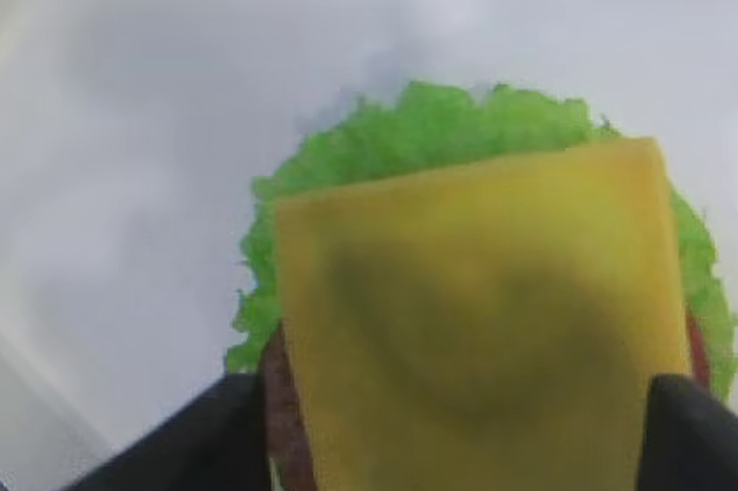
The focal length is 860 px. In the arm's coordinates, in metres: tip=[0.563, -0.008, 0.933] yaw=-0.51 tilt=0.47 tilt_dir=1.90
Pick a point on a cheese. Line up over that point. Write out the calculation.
Cheese: pixel (488, 377)
Going straight down, the gripper lands at: (537, 378)
Gap right in the image ~ -0.010 m
Gap up in the image ~ 0.000 m
Image right, in the arm's axes = (cos(yaw), sin(yaw)) = (cos(-0.51), sin(-0.51)) = (0.873, -0.488)
Image up, in the arm's axes = (-sin(yaw), cos(yaw)) = (0.488, 0.873)
Move = gap right * image right + gap up * image up = -0.010 * (0.873, -0.488) + 0.000 * (0.488, 0.873) = (-0.009, 0.005) m
New position = tip + move = (0.563, -0.008) + (-0.009, 0.005) = (0.554, -0.003) m
Distance to move = sqrt((-0.009)**2 + 0.005**2) = 0.010 m
Lined up already (within 0.02 m)? 0.010 < 0.02, so yes
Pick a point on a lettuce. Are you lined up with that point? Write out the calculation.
Lettuce: pixel (469, 113)
Going straight down, the gripper lands at: (537, 378)
Gap right in the image ~ -0.023 m
Gap up in the image ~ 0.054 m
Image right, in the arm's axes = (cos(yaw), sin(yaw)) = (cos(-0.51), sin(-0.51)) = (0.873, -0.488)
Image up, in the arm's axes = (-sin(yaw), cos(yaw)) = (0.488, 0.873)
Move = gap right * image right + gap up * image up = -0.023 * (0.873, -0.488) + 0.054 * (0.488, 0.873) = (0.006, 0.058) m
New position = tip + move = (0.563, -0.008) + (0.006, 0.058) = (0.569, 0.050) m
Distance to move = sqrt(0.006**2 + 0.058**2) = 0.058 m
Lined up (within 0.02 m)? 0.058 >= 0.02, so no
